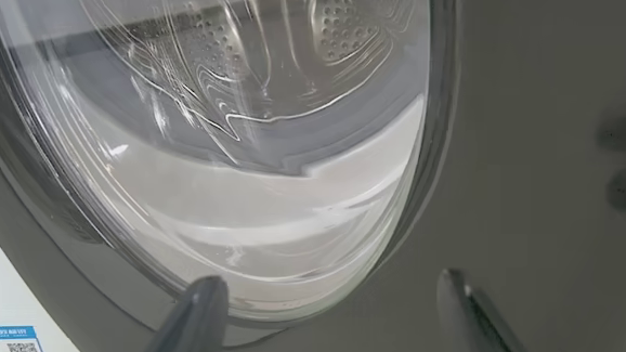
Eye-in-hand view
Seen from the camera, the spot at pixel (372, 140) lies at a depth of 45.5 centimetres.
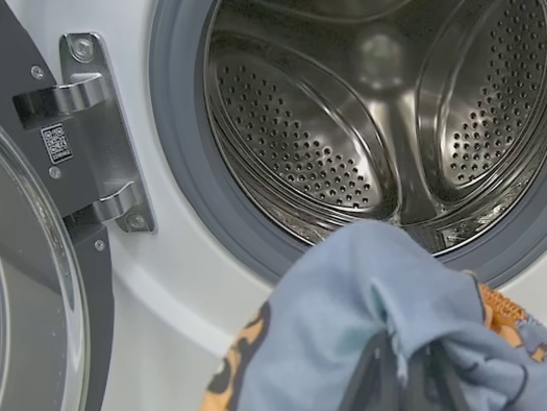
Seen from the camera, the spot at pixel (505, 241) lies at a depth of 38.5 centimetres.
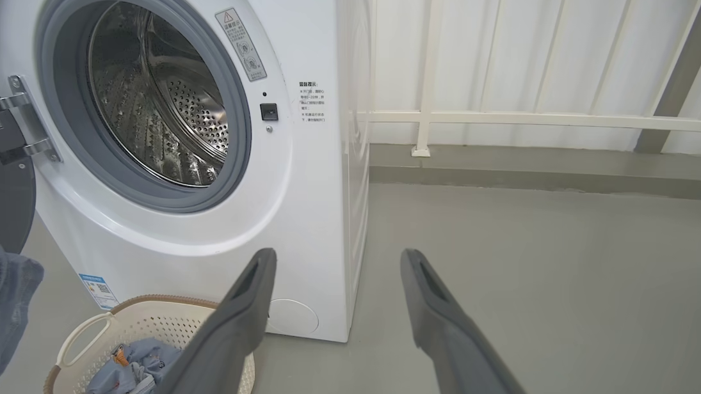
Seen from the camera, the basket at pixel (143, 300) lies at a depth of 54.1 centimetres.
